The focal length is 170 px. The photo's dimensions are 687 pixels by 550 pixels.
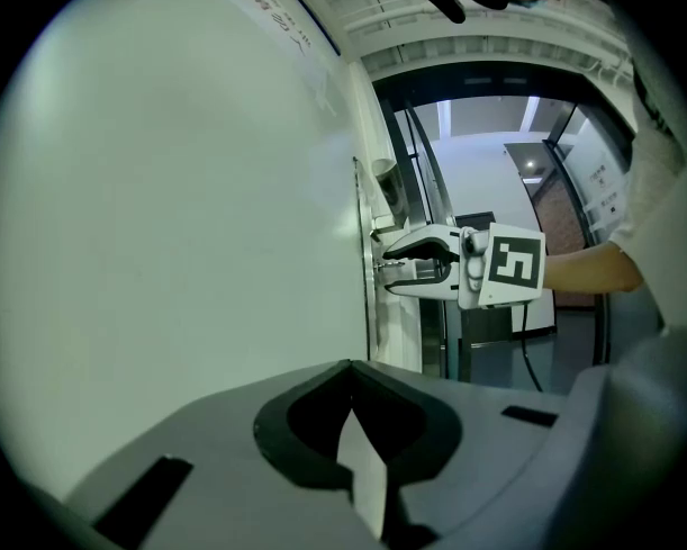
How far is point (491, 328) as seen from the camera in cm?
234.7

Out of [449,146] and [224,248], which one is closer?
[224,248]

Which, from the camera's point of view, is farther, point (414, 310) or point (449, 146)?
point (449, 146)

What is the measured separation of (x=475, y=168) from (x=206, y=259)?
14.644 ft

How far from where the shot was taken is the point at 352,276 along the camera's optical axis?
20.2 centimetres

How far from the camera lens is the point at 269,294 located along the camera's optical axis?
9.6 centimetres

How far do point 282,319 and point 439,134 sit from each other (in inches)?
187.80

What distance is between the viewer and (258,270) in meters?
0.091

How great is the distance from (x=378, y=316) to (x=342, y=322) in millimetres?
85

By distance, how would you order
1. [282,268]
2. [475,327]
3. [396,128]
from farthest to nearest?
[475,327]
[396,128]
[282,268]

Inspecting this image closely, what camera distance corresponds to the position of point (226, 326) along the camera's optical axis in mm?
69

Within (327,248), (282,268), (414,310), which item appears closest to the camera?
(282,268)

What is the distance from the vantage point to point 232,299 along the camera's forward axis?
0.242ft

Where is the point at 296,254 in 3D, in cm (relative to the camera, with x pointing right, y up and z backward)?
(-3.5, 1.5, -12.2)

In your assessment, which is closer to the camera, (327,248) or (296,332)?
(296,332)

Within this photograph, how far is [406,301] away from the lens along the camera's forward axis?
1.019 feet

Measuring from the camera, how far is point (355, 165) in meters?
0.265

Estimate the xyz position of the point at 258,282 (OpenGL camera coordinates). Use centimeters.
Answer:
(-4.8, -0.4, -9.0)

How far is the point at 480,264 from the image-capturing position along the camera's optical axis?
0.569 ft

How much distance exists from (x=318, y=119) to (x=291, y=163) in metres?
0.115

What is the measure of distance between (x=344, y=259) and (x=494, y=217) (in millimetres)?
3835

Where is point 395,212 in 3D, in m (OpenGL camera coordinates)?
(0.067, 0.082, -0.206)

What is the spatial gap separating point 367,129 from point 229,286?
51.2 centimetres
